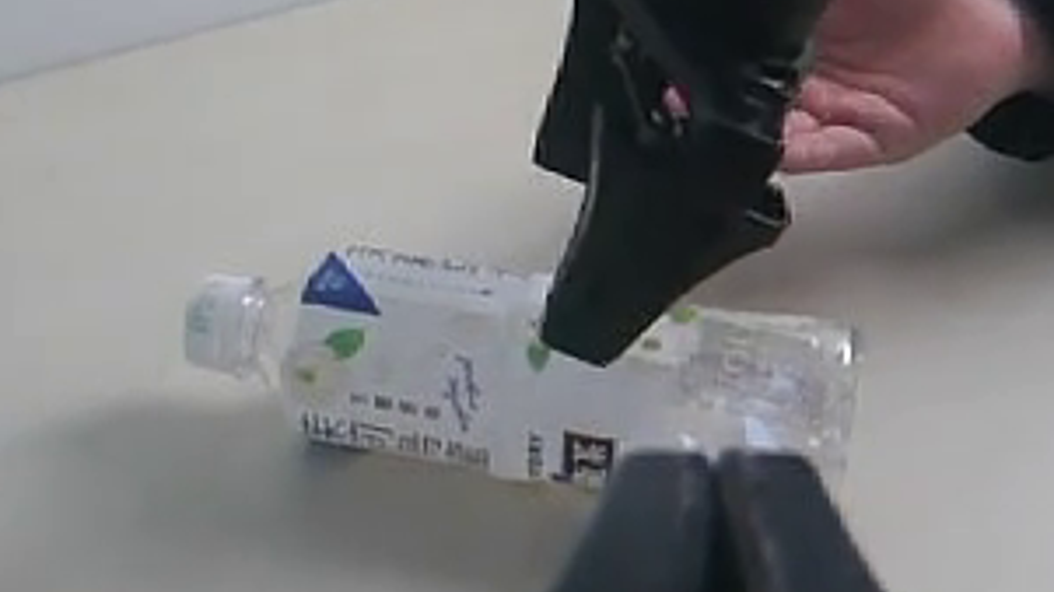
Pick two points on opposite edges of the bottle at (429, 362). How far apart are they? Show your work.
Actual span ≈ 20.6 cm
Opposite edges: (185, 323), (849, 430)
Apparent span = √((849 − 185)² + (430 − 323)²) = 673 px
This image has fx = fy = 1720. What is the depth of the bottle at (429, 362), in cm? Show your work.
Distance = focal length × actual span ÷ apparent span = 1720 × 20.6 ÷ 673 = 52.6 cm
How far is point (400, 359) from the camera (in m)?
0.504
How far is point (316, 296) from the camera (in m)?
0.513
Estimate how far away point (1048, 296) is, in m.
0.644
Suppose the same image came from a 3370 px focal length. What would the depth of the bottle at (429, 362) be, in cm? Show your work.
Distance = focal length × actual span ÷ apparent span = 3370 × 20.6 ÷ 673 = 103.2 cm
